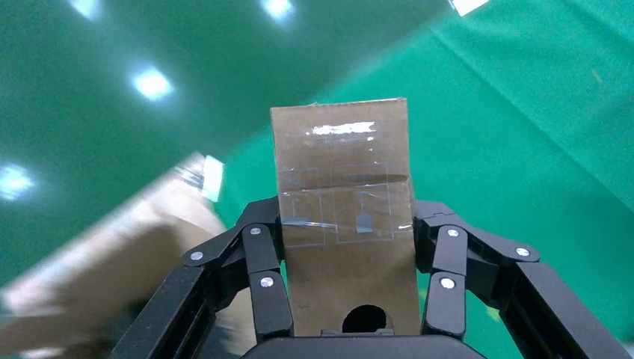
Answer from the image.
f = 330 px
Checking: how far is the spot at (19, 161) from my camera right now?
59.9cm.

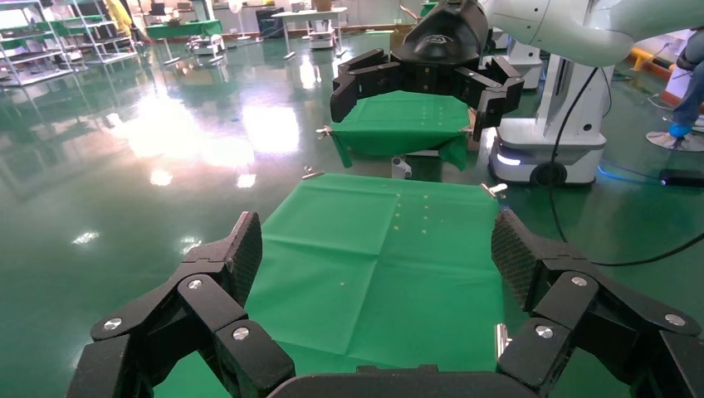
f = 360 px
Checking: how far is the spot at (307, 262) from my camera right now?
80.5cm.

